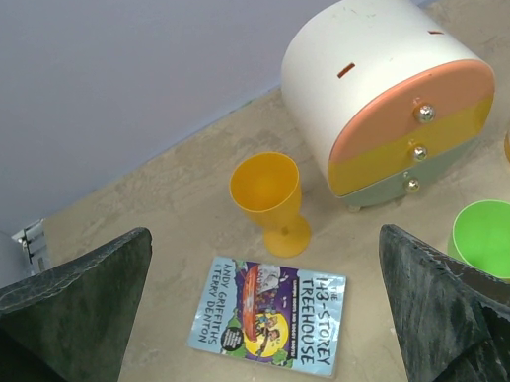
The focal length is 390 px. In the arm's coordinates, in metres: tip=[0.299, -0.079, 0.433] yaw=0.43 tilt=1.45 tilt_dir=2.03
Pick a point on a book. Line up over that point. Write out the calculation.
Book: at (267, 314)
Going straight down, the gripper lands at: (334, 373)
Gap right in the image: about -0.085 m
Gap up in the image: about 0.074 m
Image right, in the arm's axes = (cos(yaw), sin(yaw)) = (cos(0.43), sin(0.43)) = (0.909, 0.417)
Image up, in the arm's axes = (-sin(yaw), cos(yaw)) = (-0.417, 0.909)
Move = gap right * image right + gap up * image up = -0.085 * (0.909, 0.417) + 0.074 * (-0.417, 0.909) = (-0.108, 0.032) m
New position = tip + move = (0.299, -0.079) + (-0.108, 0.032) = (0.191, -0.047) m
Length of the move = sqrt((-0.108)^2 + 0.032^2) = 0.113 m
Lined up already (within 0.02 m)? 0.113 >= 0.02, so no
